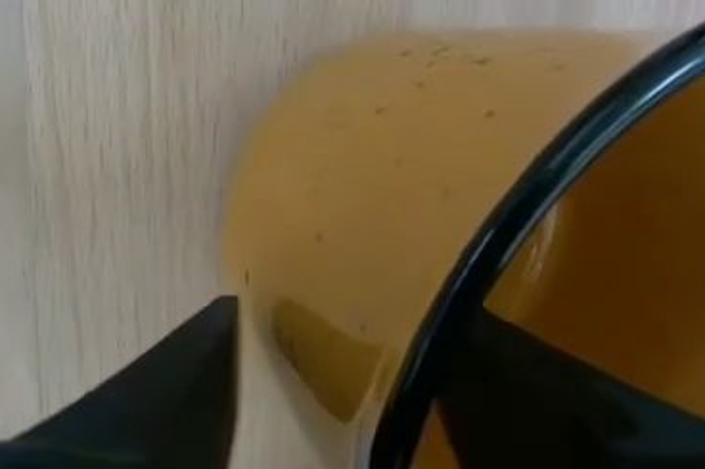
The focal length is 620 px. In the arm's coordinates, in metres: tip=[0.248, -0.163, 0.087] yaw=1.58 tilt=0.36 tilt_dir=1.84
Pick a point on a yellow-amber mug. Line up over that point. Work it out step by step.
Yellow-amber mug: pixel (581, 379)
Going straight down, the gripper lands at: (202, 201)
Offset right in the picture: about 0.011 m
Offset up in the picture: about 0.009 m (measured in the arm's xy plane; from this camera angle, the point appears below the landing spot)
Picture right, in the arm's axes = (cos(yaw), sin(yaw)) = (cos(1.58), sin(1.58)) = (-0.009, 1.000)
Picture up, in the arm's axes = (-sin(yaw), cos(yaw)) = (-1.000, -0.009)
Move = offset right * picture right + offset up * picture up = 0.011 * (-0.009, 1.000) + 0.009 * (-1.000, -0.009) = (-0.009, 0.011) m
Target = tip + move = (0.248, -0.163) + (-0.009, 0.011) = (0.239, -0.152) m
Distance to move = sqrt((-0.009)^2 + 0.011^2) = 0.014 m
Lined up to begin with (within 0.02 m)? 0.014 < 0.02, so yes
